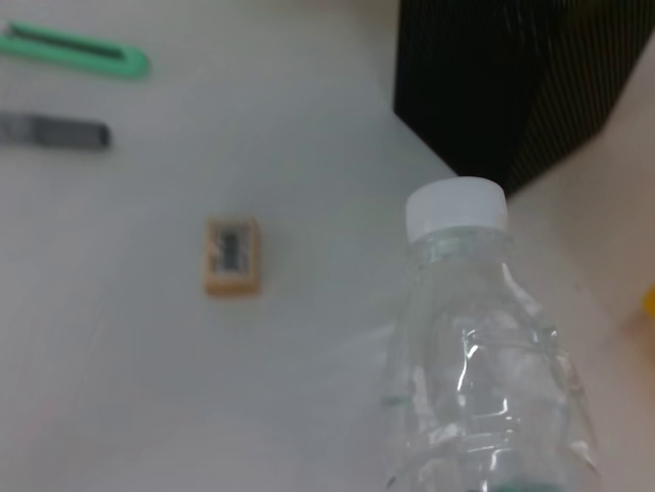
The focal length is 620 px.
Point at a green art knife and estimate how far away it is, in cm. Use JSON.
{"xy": [77, 52], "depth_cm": 32.2}
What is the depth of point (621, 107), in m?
0.301
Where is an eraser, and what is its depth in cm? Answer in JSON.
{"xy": [232, 255], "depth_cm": 26.0}
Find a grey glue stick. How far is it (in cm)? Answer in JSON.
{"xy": [51, 132], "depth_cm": 29.3}
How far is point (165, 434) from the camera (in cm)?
24.1
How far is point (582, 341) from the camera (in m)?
0.251
